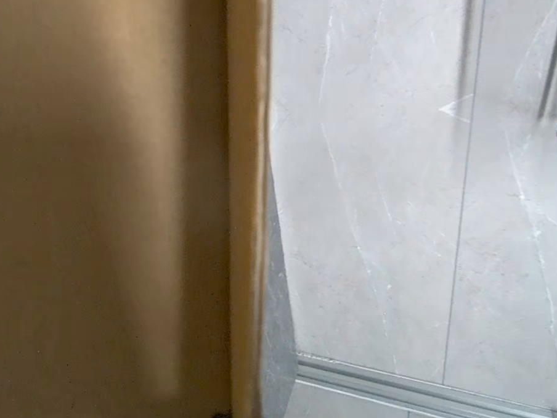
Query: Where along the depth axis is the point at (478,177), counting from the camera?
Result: 49 cm
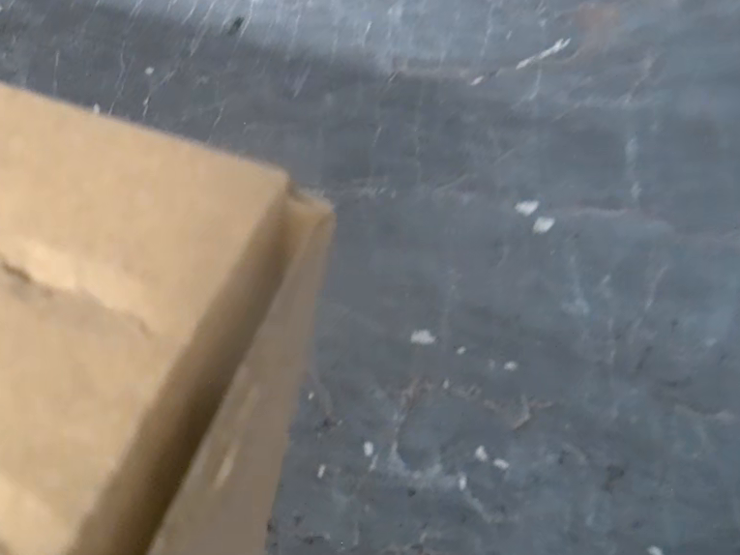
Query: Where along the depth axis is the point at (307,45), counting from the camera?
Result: 27 cm
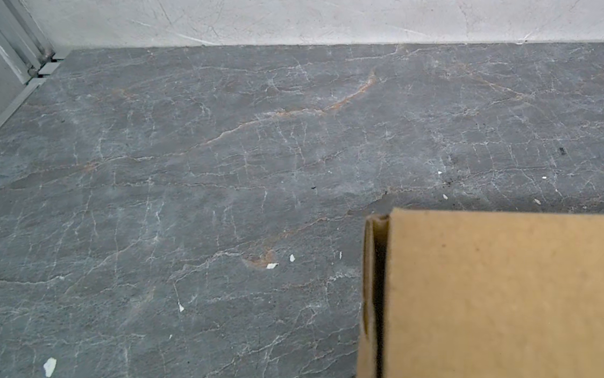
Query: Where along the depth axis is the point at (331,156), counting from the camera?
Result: 31 cm
